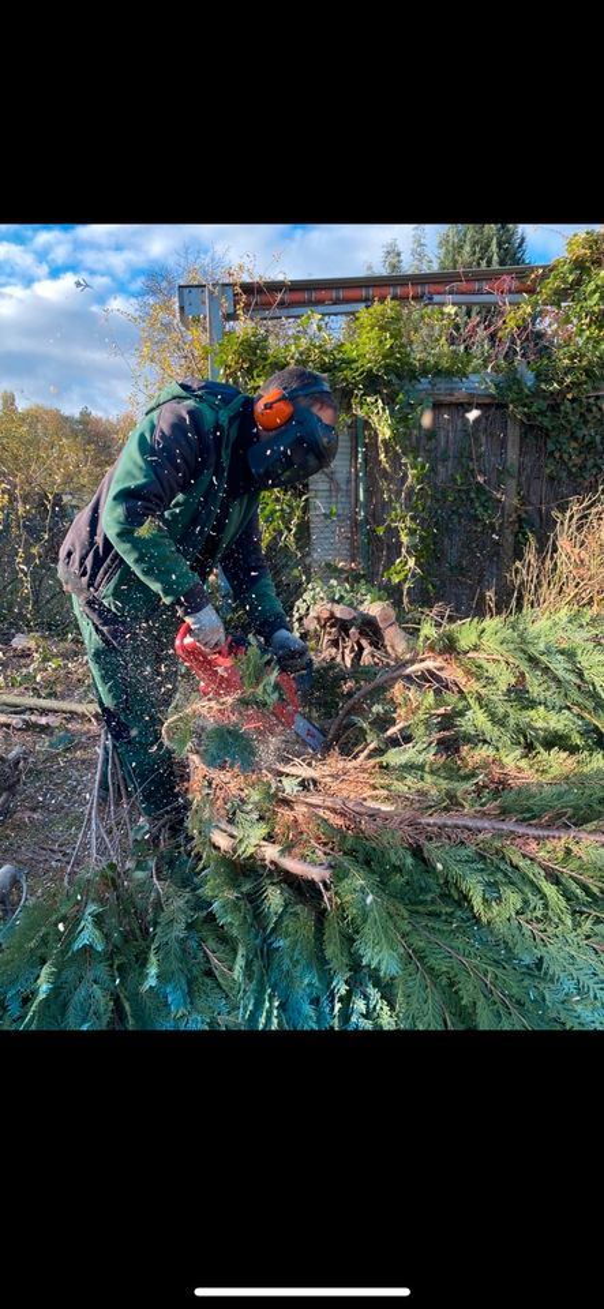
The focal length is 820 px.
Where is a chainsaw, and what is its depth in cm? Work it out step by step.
Position in the image: (231, 685)
Opposite edges: (176, 638), (323, 743)
Size in the image = sqrt((323 - 176)**2 + (743 - 638)**2) = 181 px
Physical size ~ 47.7 cm
Distance from the camera = focal length * physical size / size in the image = 820 * 47.7 / 181 = 216.1 cm
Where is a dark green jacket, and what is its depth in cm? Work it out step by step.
Position in the image: (176, 513)
Opposite edges: (138, 614), (222, 385)
Size in the image = sqrt((222 - 138)**2 + (614 - 385)**2) = 244 px
Physical size ~ 63.6 cm
Distance from the camera = focal length * physical size / size in the image = 820 * 63.6 / 244 = 213.7 cm
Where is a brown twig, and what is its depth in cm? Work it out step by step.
Position in the image: (376, 686)
Opposite edges: (323, 746), (432, 659)
Size in the image = sqrt((432 - 323)**2 + (746 - 659)**2) = 139 px
Physical size ~ 39.7 cm
Distance from the camera = focal length * physical size / size in the image = 820 * 39.7 / 139 = 234.2 cm
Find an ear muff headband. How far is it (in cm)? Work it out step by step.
Position in the image: (282, 405)
Opposite edges: (257, 420), (325, 382)
Size in the image = sqrt((325 - 257)**2 + (420 - 382)**2) = 78 px
Physical size ~ 20.0 cm
Distance from the camera = focal length * physical size / size in the image = 820 * 20.0 / 78 = 210.3 cm
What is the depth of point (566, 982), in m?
1.607
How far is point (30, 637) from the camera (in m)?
2.883
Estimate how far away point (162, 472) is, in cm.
201.8
